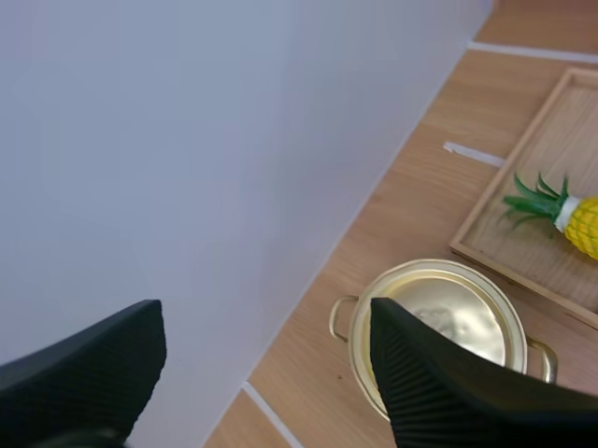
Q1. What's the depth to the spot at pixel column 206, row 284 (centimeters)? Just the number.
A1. 39.9

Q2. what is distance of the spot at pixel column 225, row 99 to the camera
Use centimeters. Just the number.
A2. 31.7

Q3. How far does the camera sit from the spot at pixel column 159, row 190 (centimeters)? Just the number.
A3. 31.2

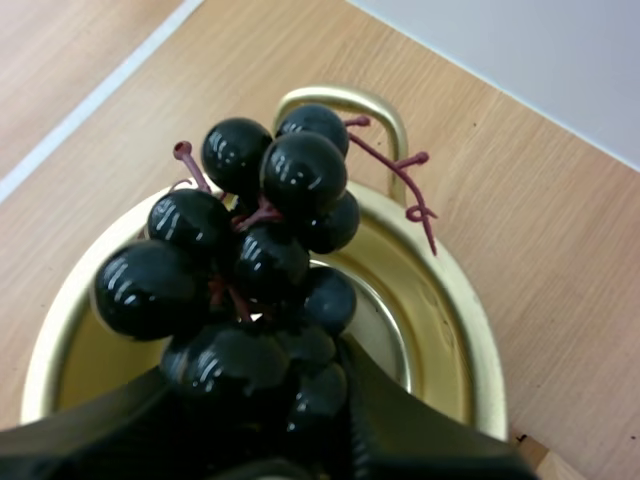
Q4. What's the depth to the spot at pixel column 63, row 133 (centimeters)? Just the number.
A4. 25.2

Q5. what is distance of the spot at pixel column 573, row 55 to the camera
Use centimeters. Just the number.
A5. 22.4

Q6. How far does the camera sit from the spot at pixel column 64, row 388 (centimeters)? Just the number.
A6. 14.0

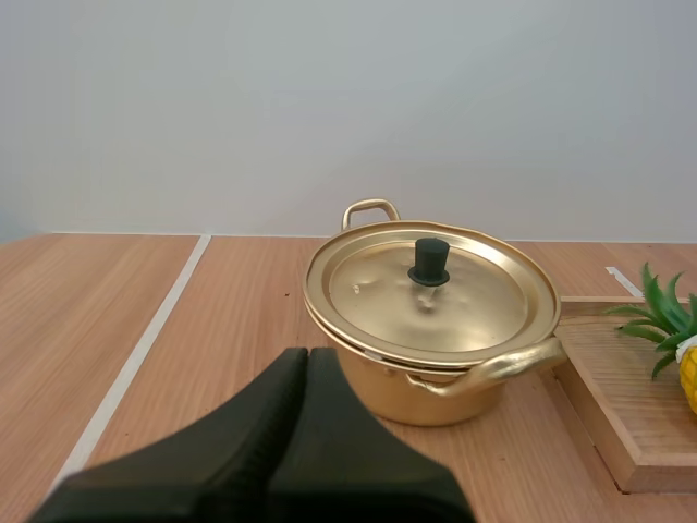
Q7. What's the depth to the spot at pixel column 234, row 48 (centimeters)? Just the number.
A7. 39.2

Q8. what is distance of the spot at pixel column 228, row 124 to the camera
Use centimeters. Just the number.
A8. 42.9

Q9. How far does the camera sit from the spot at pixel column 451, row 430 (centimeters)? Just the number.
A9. 27.1

